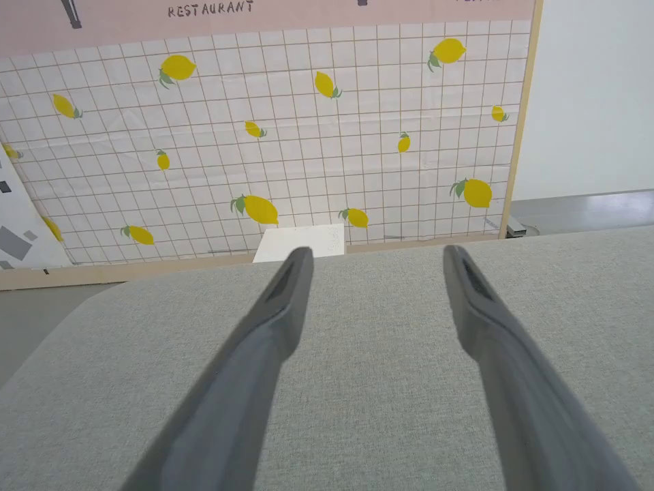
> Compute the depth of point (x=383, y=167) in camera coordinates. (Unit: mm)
837 millimetres
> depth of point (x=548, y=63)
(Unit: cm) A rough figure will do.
83 centimetres
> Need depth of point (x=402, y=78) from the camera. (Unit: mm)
723 millimetres
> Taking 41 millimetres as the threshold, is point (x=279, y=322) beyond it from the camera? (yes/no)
yes
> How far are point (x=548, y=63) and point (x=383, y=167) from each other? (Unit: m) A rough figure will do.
0.56 metres
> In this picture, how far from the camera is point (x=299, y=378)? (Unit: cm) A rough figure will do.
26 centimetres
